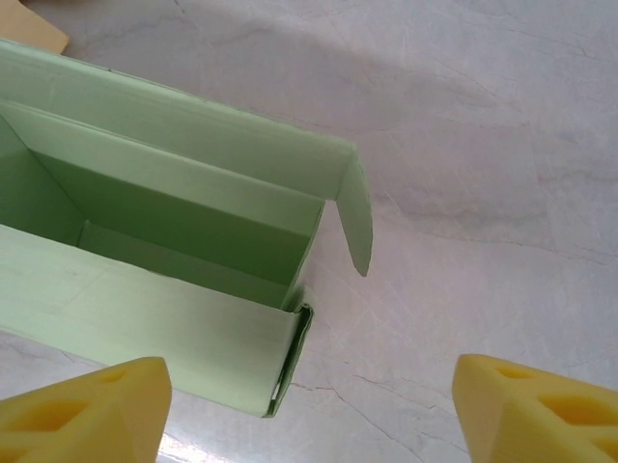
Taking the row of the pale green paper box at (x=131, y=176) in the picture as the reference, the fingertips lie below it.
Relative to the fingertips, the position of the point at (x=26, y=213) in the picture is higher.
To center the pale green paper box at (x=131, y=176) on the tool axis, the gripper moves 76 mm left and 23 mm up.
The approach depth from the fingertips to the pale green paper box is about 88 mm.
